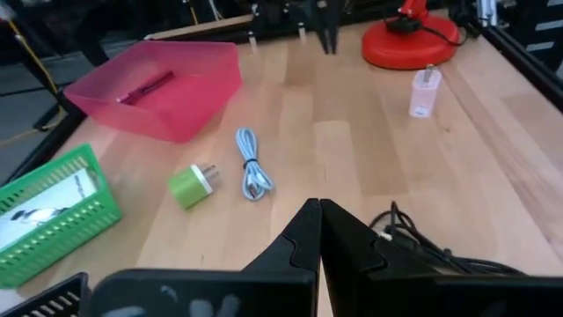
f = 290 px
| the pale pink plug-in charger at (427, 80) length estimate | 6 cm |
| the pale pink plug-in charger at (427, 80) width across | 3 cm |
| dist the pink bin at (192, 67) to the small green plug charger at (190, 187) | 32 cm |
